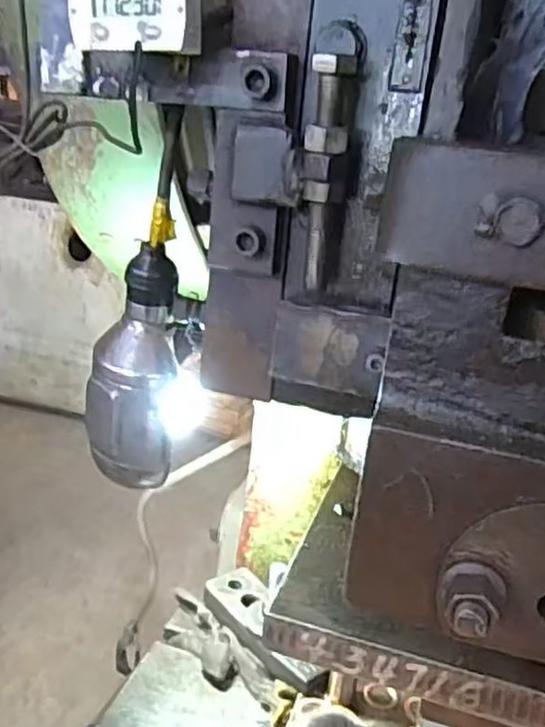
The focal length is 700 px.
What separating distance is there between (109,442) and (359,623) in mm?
246

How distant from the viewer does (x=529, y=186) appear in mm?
282

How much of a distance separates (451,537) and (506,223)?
6.03 inches

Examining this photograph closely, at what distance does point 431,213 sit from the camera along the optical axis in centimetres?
30.4

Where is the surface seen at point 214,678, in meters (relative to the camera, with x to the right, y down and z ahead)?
(-0.054, 0.296, 0.654)

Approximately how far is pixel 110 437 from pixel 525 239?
1.176 ft

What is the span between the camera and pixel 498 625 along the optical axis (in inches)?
13.55

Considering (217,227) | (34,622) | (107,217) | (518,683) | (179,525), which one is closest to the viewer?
(518,683)

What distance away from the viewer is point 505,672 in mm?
360

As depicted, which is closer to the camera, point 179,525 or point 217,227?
point 217,227

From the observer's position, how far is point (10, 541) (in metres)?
2.212

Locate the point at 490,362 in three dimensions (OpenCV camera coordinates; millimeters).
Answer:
(103, -1, 327)

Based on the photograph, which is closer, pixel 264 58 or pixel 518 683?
pixel 518 683

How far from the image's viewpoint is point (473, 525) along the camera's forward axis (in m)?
0.334

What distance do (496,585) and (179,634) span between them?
458 millimetres

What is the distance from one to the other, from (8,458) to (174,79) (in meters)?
2.354

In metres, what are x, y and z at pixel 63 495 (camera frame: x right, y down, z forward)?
(-0.699, 0.441, 2.351)

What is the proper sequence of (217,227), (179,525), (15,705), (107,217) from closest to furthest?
1. (217,227)
2. (107,217)
3. (15,705)
4. (179,525)

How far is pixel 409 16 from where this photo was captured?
380 millimetres

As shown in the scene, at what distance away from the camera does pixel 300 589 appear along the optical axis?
413 millimetres

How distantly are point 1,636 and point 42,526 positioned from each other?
1.447ft

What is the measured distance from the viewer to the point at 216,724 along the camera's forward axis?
59.8 centimetres

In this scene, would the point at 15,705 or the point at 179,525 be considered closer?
the point at 15,705
